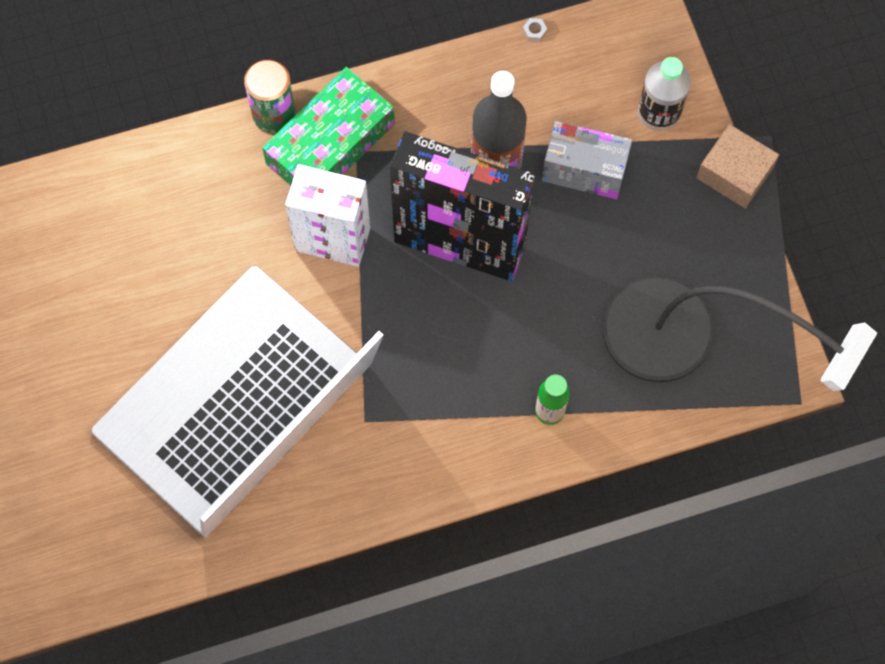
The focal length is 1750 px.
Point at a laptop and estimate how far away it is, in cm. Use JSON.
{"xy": [231, 399], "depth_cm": 251.5}
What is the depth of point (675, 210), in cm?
262.4
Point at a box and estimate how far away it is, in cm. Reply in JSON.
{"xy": [586, 160], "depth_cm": 256.6}
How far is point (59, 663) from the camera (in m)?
3.038
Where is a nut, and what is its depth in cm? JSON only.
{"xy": [534, 24], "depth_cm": 271.3}
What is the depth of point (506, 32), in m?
2.718
